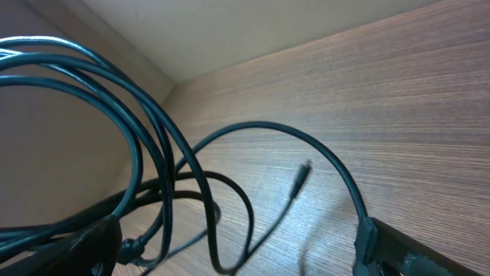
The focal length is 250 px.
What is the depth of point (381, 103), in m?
0.310
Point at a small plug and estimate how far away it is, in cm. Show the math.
Location: (305, 168)
Edges: (291, 198), (309, 160)
Size in the image = sqrt((309 - 291)^2 + (198 - 160)^2) = 42 px
Real size ≈ 5.6 cm
Depth = focal length * real size / size in the image = 250 * 5.6 / 42 = 33.3 cm
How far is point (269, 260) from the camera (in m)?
0.290
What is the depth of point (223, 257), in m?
0.334
